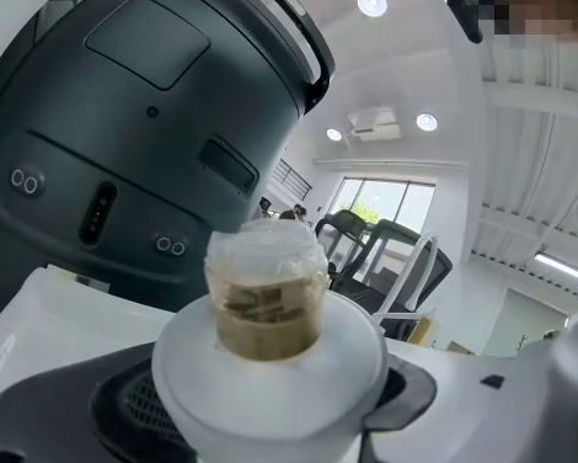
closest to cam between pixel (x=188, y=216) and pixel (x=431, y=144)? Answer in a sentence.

Comparing pixel (x=188, y=216) with pixel (x=431, y=144), the nearer to the camera is pixel (x=188, y=216).

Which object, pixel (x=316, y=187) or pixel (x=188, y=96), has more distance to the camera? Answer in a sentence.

Of pixel (x=316, y=187) and pixel (x=188, y=96), the one with the larger depth is pixel (x=316, y=187).

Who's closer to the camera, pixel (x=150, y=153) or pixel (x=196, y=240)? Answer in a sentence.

Looking at pixel (x=150, y=153) and pixel (x=196, y=240), what sits nearer the lens is pixel (x=150, y=153).

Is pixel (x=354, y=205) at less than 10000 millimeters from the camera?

Yep.

